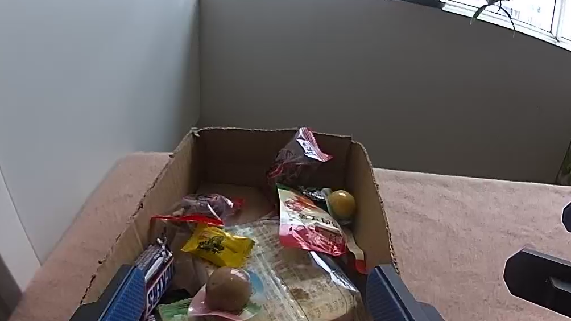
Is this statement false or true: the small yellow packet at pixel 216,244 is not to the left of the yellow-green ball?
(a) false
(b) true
a
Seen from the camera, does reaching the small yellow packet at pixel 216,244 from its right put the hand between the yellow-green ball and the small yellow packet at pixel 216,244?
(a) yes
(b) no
a
